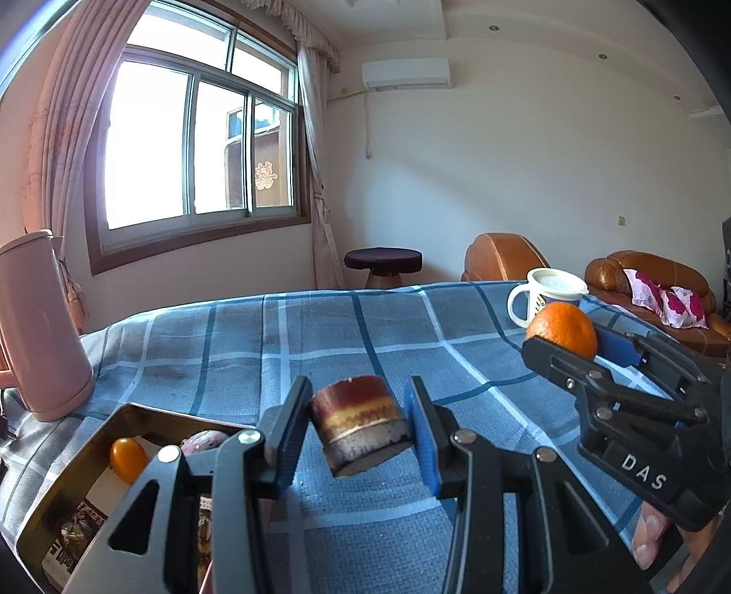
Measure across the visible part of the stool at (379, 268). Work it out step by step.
Real size ≈ 54.2 cm
Endpoints: (348, 268), (421, 268)
Apparent size = 421 - 348 = 73 px
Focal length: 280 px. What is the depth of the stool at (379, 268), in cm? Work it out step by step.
Distance = focal length × real size / apparent size = 280 × 54.2 / 73 = 207.9 cm
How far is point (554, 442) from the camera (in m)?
0.173
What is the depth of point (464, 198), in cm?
211.3
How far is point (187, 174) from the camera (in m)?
1.098
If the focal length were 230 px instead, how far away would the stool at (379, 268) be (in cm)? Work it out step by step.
Distance = focal length × real size / apparent size = 230 × 54.2 / 73 = 170.8 cm
